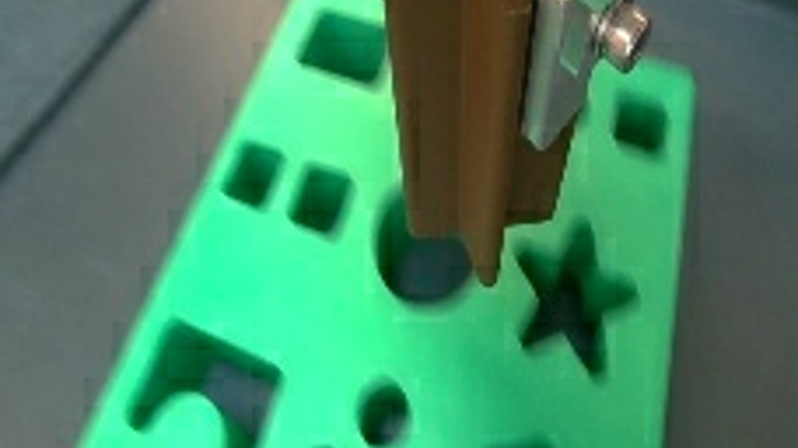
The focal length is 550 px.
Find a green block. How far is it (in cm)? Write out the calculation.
Location: (302, 379)
Edges: (173, 246), (667, 380)
Span in pixels = sqrt((667 - 173)^2 + (380 - 246)^2) = 512 px
Actual span: about 23.4 cm
Depth = focal length * actual span / span in pixels = 550 * 23.4 / 512 = 25.1 cm
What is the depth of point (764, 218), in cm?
31.0
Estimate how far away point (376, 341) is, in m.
0.243
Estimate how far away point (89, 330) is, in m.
0.307
